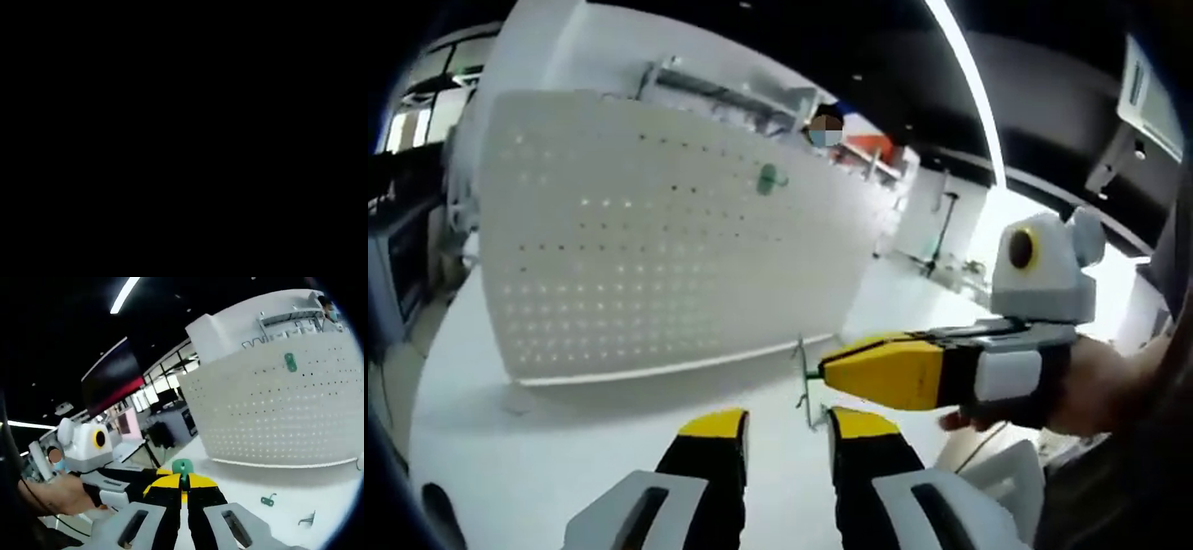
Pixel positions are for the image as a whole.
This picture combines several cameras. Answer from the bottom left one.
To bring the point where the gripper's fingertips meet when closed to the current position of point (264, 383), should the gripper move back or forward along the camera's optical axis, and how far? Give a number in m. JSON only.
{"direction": "forward", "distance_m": 0.115}

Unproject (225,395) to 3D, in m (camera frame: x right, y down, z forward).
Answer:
(0.121, -0.065, 0.336)

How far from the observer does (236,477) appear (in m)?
0.348

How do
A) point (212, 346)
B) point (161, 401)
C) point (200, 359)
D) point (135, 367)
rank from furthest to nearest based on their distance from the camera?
1. point (161, 401)
2. point (200, 359)
3. point (212, 346)
4. point (135, 367)

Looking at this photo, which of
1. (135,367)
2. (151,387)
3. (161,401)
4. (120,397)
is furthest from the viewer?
(151,387)

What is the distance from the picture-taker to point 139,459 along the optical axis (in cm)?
259.7

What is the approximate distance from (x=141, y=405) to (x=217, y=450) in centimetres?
569.5

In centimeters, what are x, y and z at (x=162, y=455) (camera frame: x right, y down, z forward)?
(-47.4, 82.7, 250.1)

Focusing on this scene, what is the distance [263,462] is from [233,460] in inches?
4.88

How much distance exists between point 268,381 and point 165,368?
4736 mm

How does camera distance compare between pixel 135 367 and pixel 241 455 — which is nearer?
pixel 241 455

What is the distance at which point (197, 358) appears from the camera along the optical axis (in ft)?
11.487

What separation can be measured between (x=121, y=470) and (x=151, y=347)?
3.767m

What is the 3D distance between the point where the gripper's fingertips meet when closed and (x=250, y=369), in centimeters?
26.5

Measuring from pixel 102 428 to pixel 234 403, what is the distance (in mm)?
325

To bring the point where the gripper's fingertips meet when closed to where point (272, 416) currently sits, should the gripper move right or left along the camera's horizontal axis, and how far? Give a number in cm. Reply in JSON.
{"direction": "right", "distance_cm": 22.4}

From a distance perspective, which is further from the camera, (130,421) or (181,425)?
(181,425)

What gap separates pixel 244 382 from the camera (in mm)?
278

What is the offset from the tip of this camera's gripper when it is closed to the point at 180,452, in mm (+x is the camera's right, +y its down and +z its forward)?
(-33, 145, 561)

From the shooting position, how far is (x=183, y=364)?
3894mm

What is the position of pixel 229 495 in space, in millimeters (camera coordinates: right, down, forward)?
(138, 238, 293)

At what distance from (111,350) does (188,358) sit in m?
3.525

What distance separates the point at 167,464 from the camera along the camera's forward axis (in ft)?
1.987

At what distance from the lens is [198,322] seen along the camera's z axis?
2.194 m

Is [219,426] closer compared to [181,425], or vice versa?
[219,426]

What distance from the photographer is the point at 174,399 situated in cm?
318.4

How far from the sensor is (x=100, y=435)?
138mm
